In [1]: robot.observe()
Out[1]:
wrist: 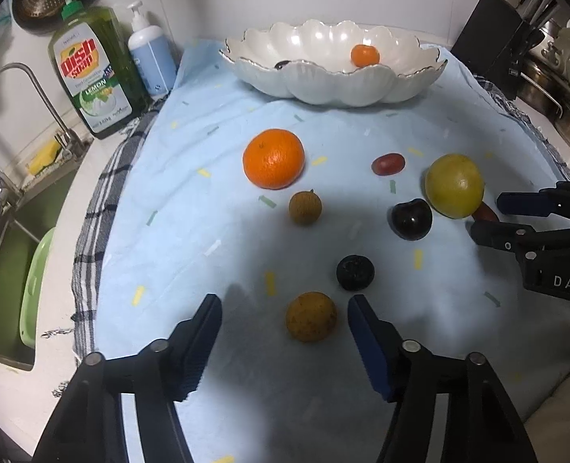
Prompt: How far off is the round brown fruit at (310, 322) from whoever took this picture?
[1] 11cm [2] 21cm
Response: 1

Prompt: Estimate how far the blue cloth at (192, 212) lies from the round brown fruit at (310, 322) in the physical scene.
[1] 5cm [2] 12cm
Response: 2

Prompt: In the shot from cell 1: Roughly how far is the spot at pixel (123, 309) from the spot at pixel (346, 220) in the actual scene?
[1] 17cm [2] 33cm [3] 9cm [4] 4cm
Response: 1

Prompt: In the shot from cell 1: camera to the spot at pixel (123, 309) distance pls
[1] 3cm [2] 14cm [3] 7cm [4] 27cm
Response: 2

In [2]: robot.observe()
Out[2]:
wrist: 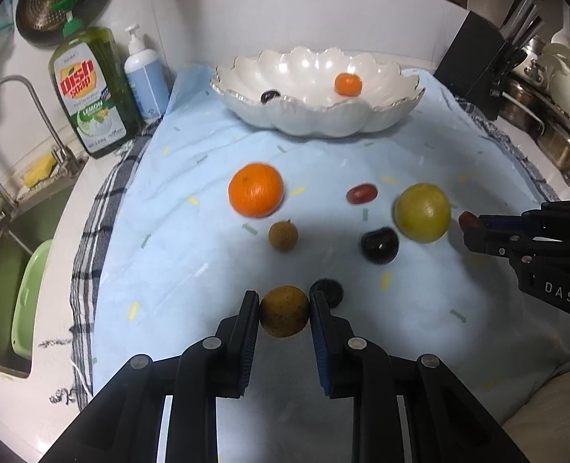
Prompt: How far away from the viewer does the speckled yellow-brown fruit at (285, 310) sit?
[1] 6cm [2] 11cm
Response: 2

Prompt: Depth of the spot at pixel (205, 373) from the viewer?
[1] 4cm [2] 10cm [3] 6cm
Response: 3

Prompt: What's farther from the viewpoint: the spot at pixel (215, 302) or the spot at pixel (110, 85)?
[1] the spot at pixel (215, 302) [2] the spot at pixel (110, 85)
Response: 2

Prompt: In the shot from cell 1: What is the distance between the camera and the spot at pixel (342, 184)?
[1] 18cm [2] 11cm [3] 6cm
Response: 1

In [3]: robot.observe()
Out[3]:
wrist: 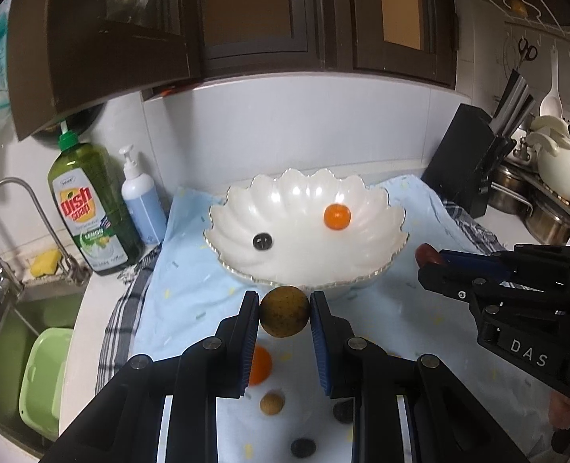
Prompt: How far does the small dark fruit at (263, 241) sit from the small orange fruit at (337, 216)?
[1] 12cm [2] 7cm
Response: 1

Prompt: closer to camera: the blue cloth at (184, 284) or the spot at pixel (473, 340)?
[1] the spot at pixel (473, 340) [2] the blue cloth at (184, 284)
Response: 1

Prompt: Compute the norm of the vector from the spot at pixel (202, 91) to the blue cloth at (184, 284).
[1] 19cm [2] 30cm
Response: 2

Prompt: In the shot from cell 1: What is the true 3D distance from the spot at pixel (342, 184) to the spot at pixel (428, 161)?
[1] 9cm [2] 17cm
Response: 1

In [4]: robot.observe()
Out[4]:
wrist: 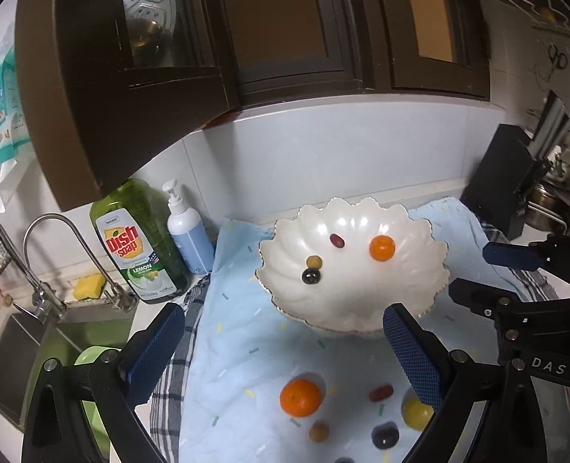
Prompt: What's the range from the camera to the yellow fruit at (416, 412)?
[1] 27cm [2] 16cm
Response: 2

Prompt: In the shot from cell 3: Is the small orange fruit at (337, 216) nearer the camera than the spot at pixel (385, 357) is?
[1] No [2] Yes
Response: 1

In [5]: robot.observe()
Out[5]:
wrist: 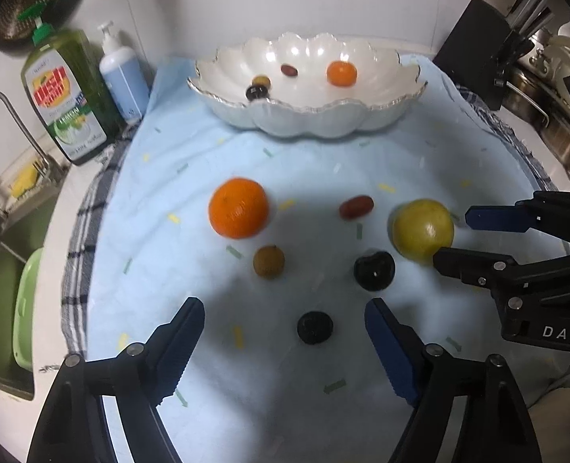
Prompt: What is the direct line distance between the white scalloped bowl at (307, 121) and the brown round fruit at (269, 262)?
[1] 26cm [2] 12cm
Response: 2

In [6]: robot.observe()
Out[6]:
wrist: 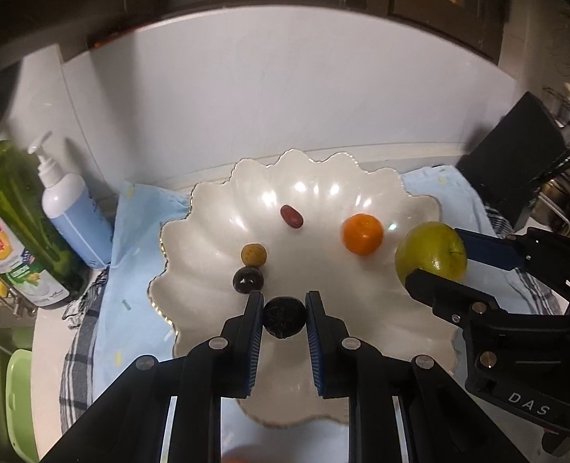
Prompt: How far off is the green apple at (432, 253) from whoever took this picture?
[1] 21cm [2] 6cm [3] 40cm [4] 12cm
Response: 4

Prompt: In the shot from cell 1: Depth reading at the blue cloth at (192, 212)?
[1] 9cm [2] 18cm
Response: 2

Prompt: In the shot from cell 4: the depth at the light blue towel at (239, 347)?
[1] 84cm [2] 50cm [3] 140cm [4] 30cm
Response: 4

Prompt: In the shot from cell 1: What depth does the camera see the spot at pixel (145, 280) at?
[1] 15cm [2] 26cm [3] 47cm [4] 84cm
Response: 1

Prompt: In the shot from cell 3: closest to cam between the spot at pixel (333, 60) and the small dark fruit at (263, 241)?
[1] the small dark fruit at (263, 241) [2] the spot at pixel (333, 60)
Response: 1

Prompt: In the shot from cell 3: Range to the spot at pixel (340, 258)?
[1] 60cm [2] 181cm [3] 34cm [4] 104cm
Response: 3

